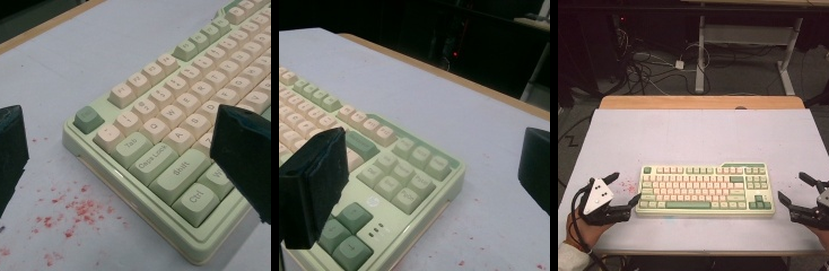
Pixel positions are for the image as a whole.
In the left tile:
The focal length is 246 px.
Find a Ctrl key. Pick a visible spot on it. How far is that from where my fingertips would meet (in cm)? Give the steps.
Where the fingertips would meet: pixel (118, 125), depth ~ 10.8 cm
Ctrl key: pixel (196, 202), depth ~ 13.9 cm
Ahead = object depth - fingertip depth = 13.9 - 10.8 = 3.1 cm
Right of the fingertips ~ 4.6 cm
Down from the fingertips ~ 4.3 cm
Straight-line distance = sqrt(ahead**2 + right**2 + down**2) = sqrt(3.1**2 + 4.6**2 + 4.3**2) = 7.0 cm
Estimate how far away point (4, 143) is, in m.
0.083
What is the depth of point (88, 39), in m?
0.381
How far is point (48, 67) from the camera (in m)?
0.344
